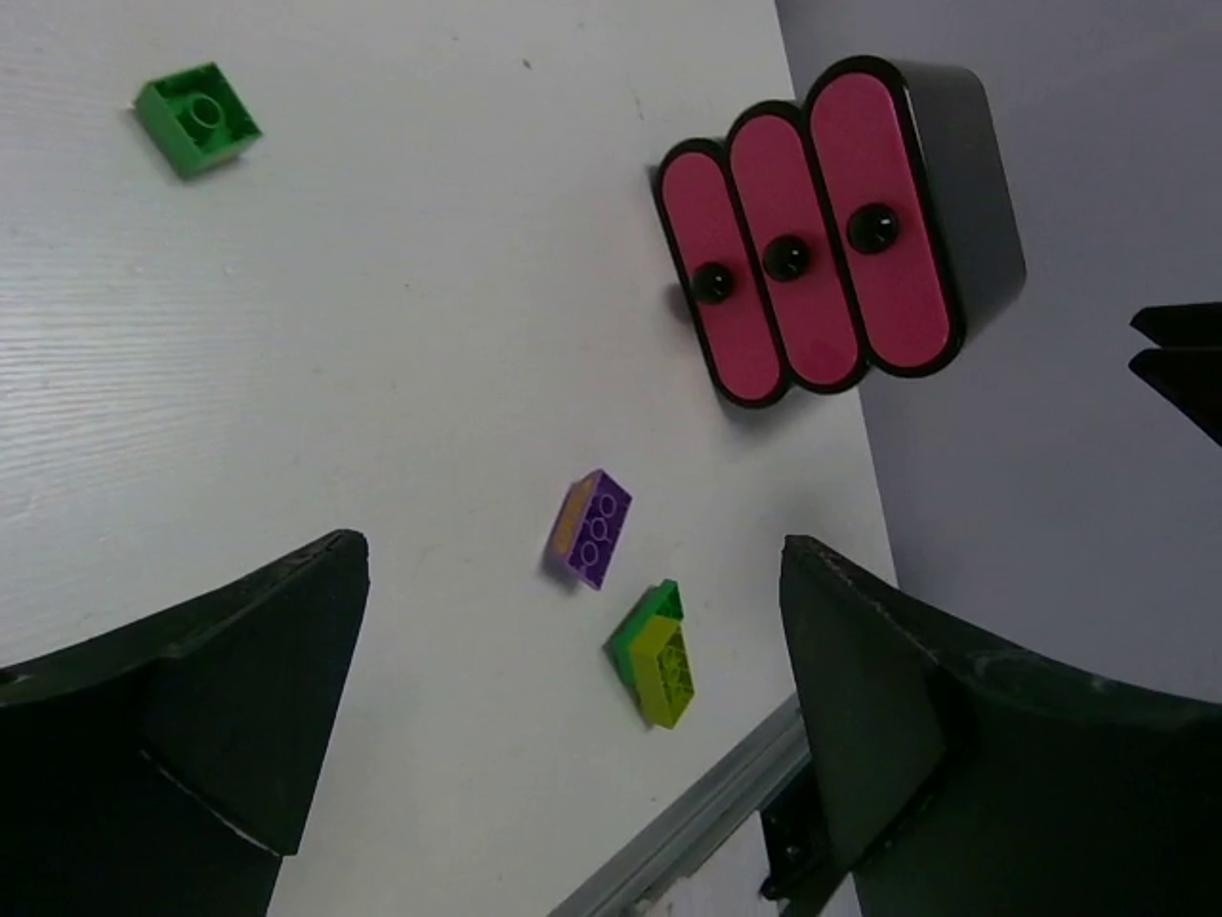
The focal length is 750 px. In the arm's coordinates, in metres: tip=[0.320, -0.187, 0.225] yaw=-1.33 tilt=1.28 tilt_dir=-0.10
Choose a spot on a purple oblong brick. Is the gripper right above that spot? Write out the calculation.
Purple oblong brick: at (594, 530)
Spot straight below the gripper: (178, 595)
Gap right in the image ≈ 0.209 m
Gap up in the image ≈ 0.047 m
Image right, in the arm's axes = (cos(yaw), sin(yaw)) = (cos(-1.33), sin(-1.33)) = (0.238, -0.971)
Image up, in the arm's axes = (-sin(yaw), cos(yaw)) = (0.971, 0.238)
Move = gap right × image right + gap up × image up = 0.209 × (0.238, -0.971) + 0.047 × (0.971, 0.238) = (0.095, -0.192) m
Goal = tip + move = (0.320, -0.187) + (0.095, -0.192) = (0.415, -0.379) m
Length of the move = √(0.095² + (-0.192)²) = 0.214 m
Lined up (within 0.02 m)? 0.214 ≥ 0.02, so no
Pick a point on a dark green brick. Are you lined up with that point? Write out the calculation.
Dark green brick: at (201, 119)
Spot straight below the gripper: (178, 595)
Gap right in the image ≈ -0.023 m, after correcting for the viewing angle (in raw pixels, the point is right of the landing spot)
Gap up in the image ≈ 0.188 m
Image right, in the arm's axes = (cos(yaw), sin(yaw)) = (cos(-1.33), sin(-1.33)) = (0.238, -0.971)
Image up, in the arm's axes = (-sin(yaw), cos(yaw)) = (0.971, 0.238)
Move = gap right × image right + gap up × image up = -0.023 × (0.238, -0.971) + 0.188 × (0.971, 0.238) = (0.177, 0.067) m
Goal = tip + move = (0.320, -0.187) + (0.177, 0.067) = (0.497, -0.120) m
Length of the move = √(0.177² + 0.067²) = 0.189 m
Lined up (within 0.02 m)? 0.189 ≥ 0.02, so no
